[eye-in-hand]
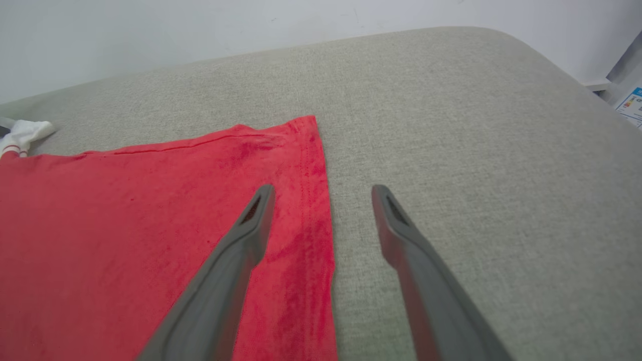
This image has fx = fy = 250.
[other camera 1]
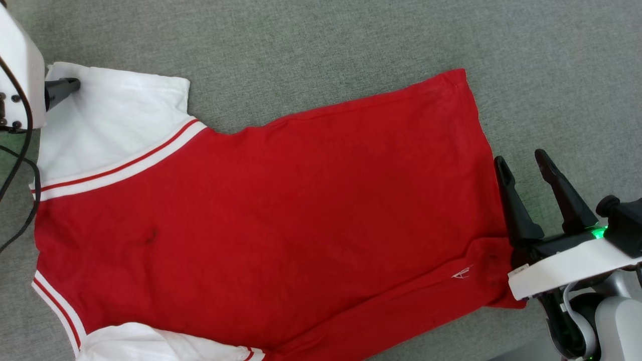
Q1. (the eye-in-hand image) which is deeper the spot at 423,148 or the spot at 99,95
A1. the spot at 99,95

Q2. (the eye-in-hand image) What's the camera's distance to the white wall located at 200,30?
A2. 48.1 cm

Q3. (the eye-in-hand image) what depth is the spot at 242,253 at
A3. 7.5 cm

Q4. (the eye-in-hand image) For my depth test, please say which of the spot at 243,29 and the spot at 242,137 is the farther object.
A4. the spot at 243,29

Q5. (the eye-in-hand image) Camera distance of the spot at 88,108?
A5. 29.1 cm

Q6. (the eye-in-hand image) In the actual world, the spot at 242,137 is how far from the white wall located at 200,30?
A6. 42.0 cm

